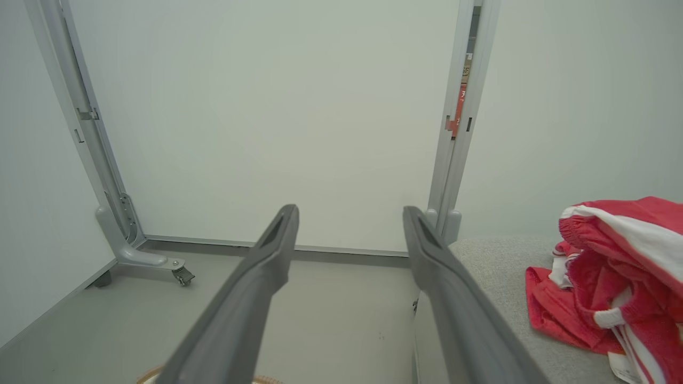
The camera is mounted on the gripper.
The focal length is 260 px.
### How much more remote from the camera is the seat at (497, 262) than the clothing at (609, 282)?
135mm

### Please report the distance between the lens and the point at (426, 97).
646mm

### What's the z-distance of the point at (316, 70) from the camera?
641mm

